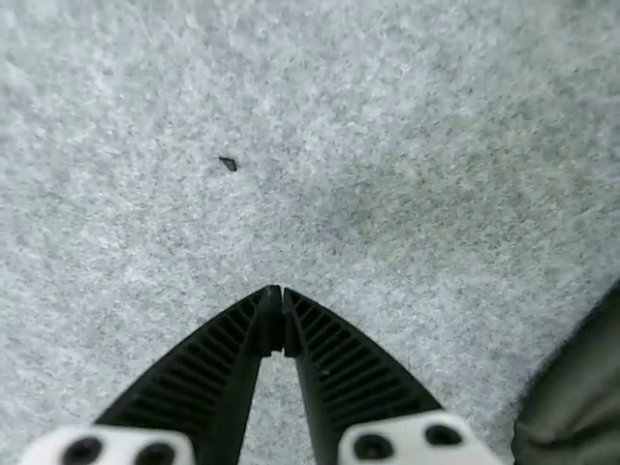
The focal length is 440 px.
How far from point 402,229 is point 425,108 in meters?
0.043

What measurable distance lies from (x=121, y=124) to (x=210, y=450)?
10.2cm

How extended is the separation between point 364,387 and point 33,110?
0.413ft

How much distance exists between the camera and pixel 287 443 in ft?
0.712

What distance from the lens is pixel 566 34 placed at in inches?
4.99

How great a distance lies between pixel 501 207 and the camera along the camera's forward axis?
15.5 cm

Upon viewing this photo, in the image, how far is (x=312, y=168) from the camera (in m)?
0.147

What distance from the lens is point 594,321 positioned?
0.596 feet

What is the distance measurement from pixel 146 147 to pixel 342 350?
90 mm

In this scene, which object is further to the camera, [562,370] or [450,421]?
[562,370]

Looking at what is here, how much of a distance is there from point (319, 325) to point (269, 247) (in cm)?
5.6

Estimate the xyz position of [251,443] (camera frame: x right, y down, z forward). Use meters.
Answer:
(-0.023, 0.105, 0.217)

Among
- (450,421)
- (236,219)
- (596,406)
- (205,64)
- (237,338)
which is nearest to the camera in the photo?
(450,421)

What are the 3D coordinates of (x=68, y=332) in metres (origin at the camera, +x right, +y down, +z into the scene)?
(-0.094, 0.043, 0.182)

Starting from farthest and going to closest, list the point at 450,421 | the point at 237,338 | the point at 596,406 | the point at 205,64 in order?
the point at 596,406 > the point at 205,64 > the point at 237,338 > the point at 450,421

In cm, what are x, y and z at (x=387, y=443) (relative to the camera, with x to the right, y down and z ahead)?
(1.5, 3.6, 7.4)

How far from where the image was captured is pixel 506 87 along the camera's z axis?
0.134 m

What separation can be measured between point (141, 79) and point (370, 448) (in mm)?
115

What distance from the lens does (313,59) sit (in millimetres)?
130

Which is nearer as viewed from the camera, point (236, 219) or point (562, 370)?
point (236, 219)

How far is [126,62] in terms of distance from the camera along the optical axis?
0.424 ft

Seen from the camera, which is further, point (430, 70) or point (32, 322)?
point (32, 322)

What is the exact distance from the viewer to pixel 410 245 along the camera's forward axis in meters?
0.163
